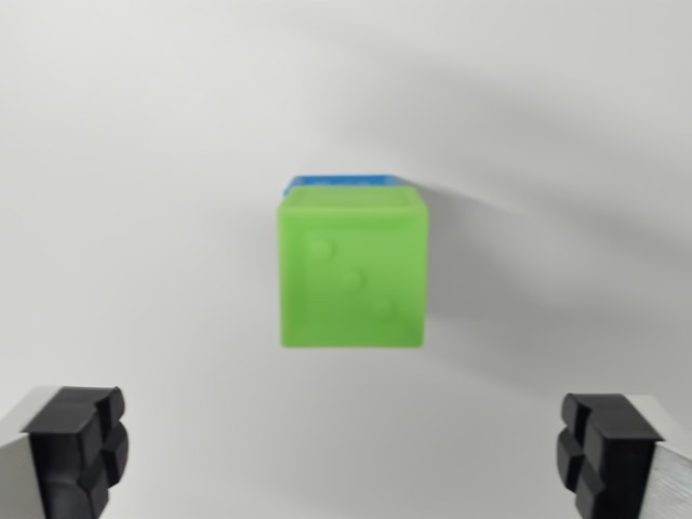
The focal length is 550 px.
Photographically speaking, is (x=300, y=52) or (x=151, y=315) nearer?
(x=300, y=52)

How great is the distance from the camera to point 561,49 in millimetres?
270

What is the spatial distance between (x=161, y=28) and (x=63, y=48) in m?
0.050

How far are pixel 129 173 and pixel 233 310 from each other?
0.092m

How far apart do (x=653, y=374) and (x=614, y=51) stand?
0.595 feet

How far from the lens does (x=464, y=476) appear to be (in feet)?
1.115

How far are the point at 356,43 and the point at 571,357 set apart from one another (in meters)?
0.210

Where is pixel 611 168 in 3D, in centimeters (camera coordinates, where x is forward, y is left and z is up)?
(28.6, -13.3, 4.9)

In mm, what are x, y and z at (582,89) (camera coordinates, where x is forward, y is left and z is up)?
(275, -114, 86)

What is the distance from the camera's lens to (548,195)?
0.953 ft

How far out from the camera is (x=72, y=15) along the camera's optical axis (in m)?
0.267

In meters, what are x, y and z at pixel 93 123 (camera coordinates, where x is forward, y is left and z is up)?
(0.281, 0.133, 0.070)

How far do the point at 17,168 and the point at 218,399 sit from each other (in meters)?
0.166

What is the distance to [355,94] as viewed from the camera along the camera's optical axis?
0.277 m

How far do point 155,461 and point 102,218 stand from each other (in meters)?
0.152

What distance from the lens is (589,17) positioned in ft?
0.873

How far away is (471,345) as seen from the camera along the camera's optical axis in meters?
0.315

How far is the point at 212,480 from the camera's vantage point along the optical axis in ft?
1.120

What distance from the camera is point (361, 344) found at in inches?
7.94

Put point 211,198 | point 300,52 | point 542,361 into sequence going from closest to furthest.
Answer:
point 300,52 → point 211,198 → point 542,361

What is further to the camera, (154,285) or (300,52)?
(154,285)

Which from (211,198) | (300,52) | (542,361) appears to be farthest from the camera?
(542,361)
